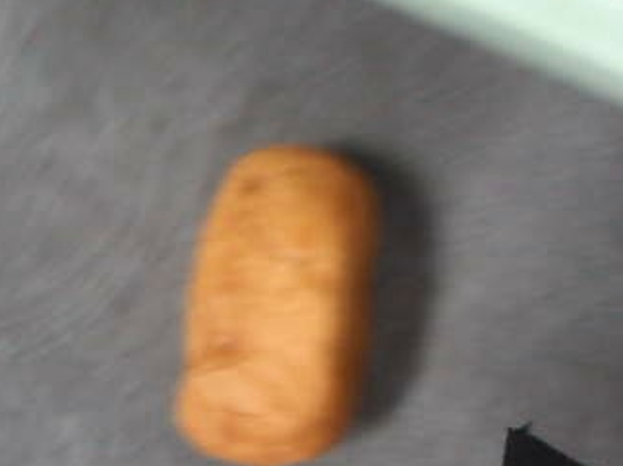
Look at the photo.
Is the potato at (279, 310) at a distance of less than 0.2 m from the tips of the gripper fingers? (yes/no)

Yes

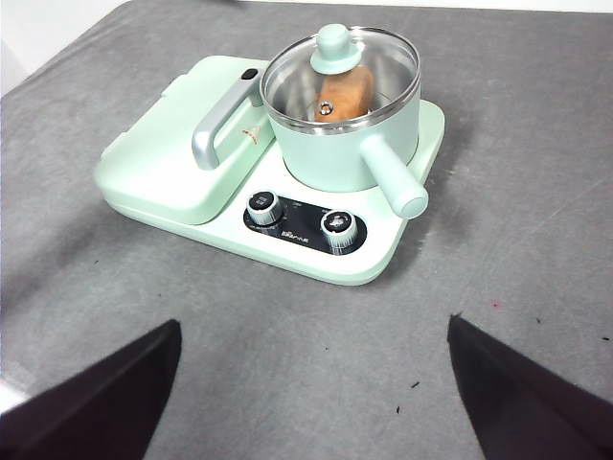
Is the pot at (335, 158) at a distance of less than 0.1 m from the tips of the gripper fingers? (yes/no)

No

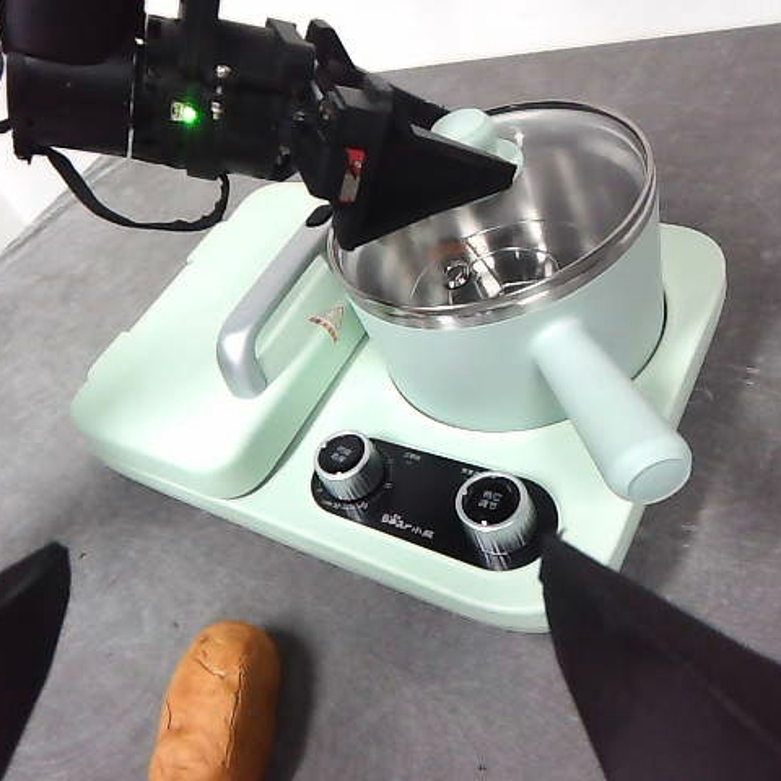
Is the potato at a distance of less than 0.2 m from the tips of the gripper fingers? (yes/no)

No

